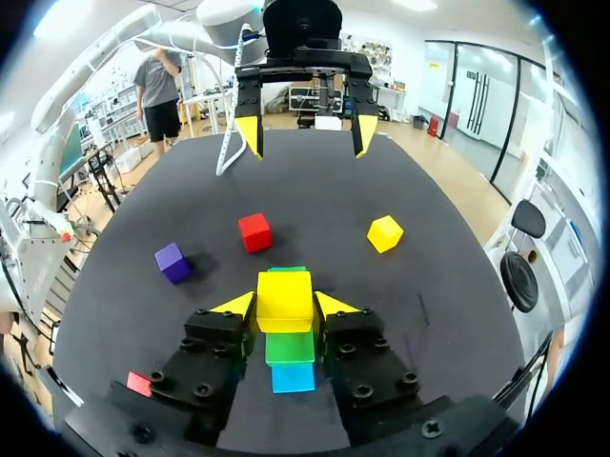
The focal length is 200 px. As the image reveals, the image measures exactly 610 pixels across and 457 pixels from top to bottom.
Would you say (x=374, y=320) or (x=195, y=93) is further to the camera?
(x=195, y=93)

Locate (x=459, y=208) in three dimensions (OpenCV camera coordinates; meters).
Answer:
(1.677, -0.136, 1.498)

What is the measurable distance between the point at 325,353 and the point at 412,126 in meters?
4.82

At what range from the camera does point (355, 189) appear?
328 millimetres

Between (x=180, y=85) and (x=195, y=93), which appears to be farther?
(x=195, y=93)

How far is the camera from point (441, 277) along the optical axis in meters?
0.20

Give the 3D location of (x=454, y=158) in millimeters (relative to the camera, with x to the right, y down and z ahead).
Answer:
(2673, -1045, 2409)

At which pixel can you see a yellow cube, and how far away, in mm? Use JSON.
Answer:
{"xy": [284, 290], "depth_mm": 101}

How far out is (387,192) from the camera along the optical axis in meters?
0.33

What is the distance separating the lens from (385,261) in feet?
0.73

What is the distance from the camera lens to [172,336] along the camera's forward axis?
0.497 feet

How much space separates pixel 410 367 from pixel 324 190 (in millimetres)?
278

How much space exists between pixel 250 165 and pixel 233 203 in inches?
4.78

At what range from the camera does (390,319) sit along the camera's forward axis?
16.9cm

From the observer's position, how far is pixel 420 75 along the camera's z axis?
2948mm

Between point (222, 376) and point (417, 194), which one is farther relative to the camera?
point (417, 194)

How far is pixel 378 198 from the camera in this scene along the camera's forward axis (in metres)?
0.31

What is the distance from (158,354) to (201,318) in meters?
0.14
